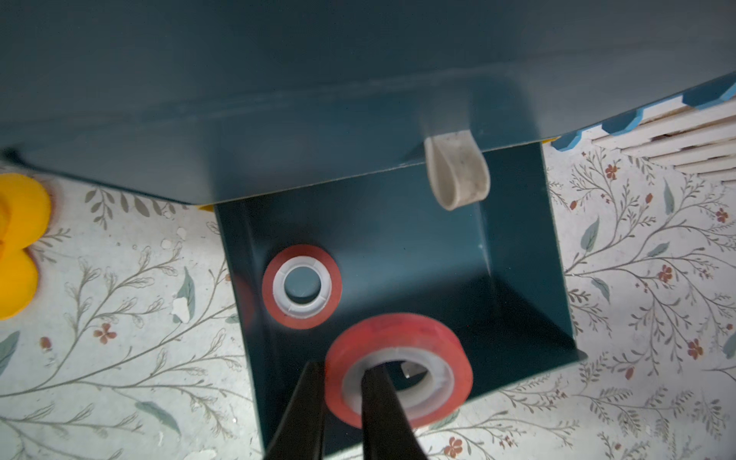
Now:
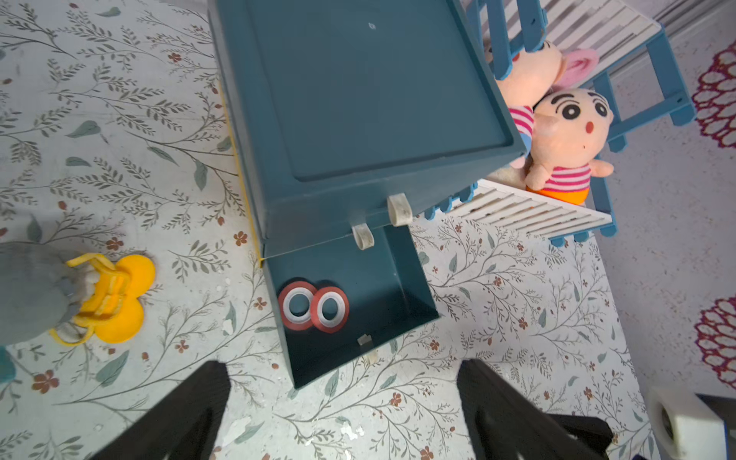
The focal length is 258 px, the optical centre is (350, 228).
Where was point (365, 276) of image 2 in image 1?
[425, 244]
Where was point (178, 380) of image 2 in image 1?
[99, 384]
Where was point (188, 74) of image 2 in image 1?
out of view
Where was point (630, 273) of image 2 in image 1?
out of view
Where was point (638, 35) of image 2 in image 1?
out of view
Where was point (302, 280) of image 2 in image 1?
[312, 245]
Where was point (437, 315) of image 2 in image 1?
[573, 350]
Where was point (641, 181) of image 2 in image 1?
out of view
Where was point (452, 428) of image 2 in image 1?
out of view
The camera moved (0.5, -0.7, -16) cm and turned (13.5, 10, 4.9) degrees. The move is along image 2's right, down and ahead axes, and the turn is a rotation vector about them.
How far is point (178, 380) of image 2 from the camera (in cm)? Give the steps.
In image 1: (99, 384)
Lens distortion: small, but non-square pixels can throw off triangulation
Estimated depth ≈ 26.6 cm
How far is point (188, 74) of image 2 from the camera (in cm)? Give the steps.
In image 1: out of view, so can't triangulate
Estimated depth ≈ 35.4 cm
